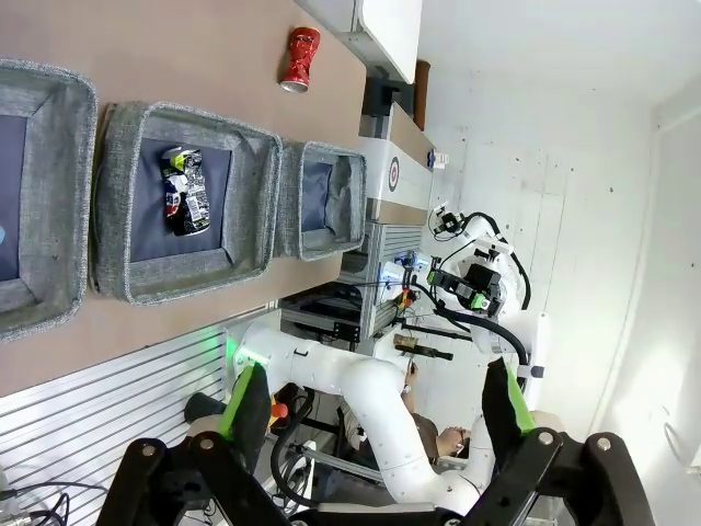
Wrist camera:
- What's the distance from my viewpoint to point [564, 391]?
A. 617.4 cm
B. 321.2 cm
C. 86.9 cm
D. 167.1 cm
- B
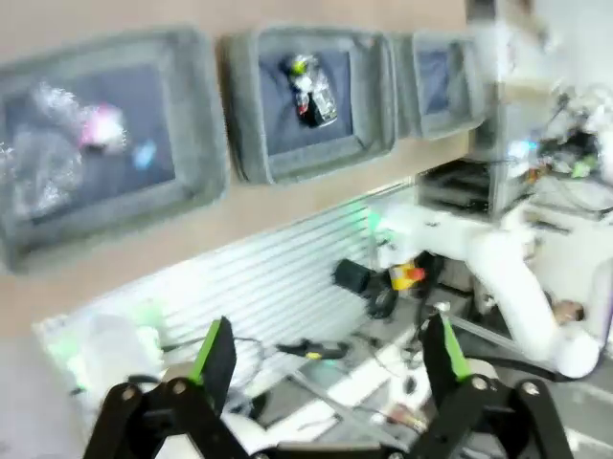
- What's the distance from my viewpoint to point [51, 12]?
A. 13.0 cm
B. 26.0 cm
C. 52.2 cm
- B
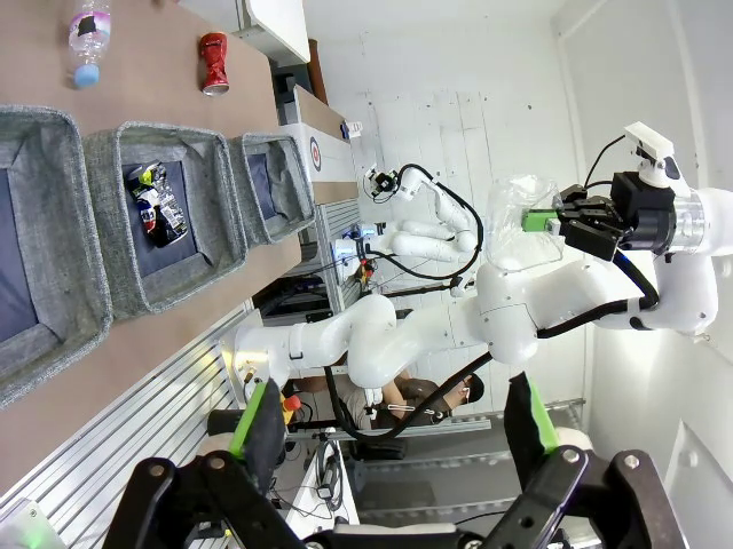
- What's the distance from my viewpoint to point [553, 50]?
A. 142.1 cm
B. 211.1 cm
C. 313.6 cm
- C
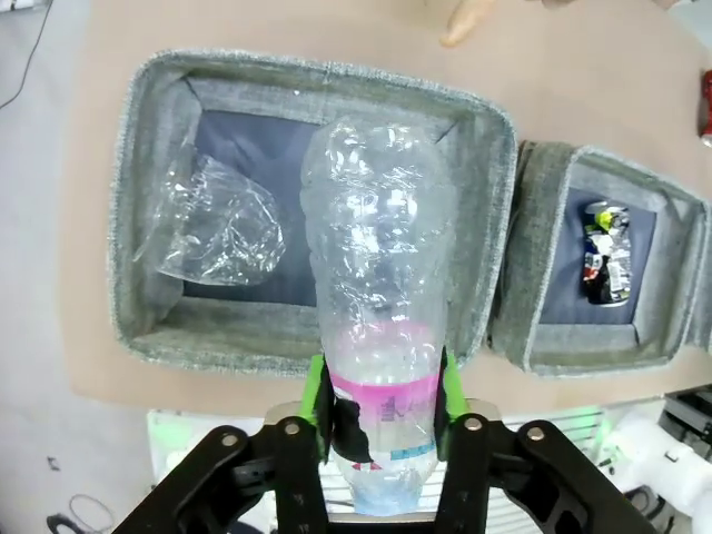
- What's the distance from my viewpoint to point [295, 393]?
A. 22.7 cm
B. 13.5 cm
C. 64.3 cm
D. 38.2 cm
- D
